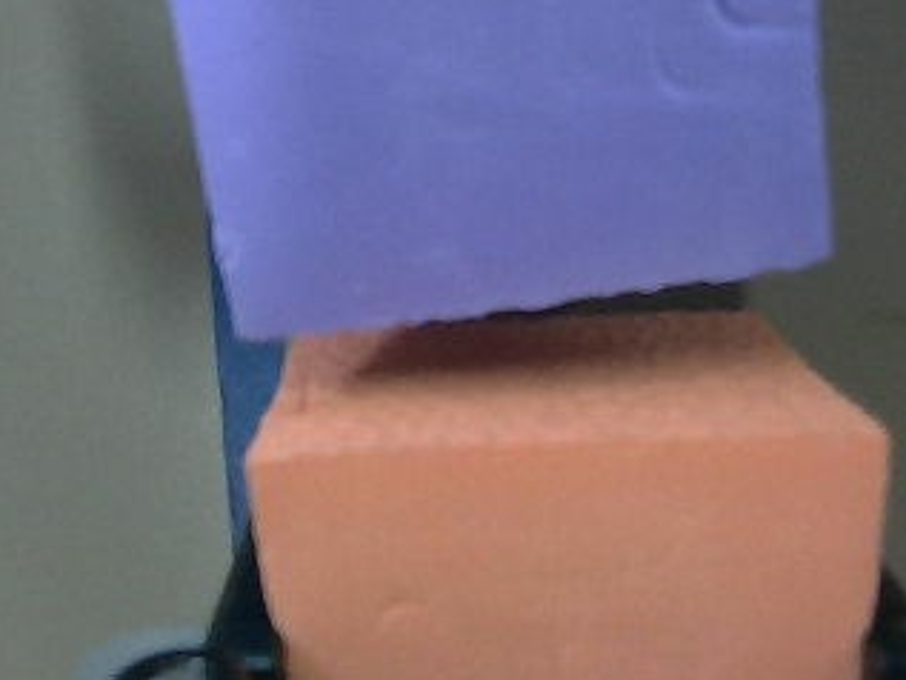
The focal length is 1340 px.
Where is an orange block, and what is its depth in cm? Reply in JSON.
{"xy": [573, 550], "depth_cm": 11.7}
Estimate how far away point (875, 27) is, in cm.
18.0
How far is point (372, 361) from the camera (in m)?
0.143
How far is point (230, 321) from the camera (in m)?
0.192
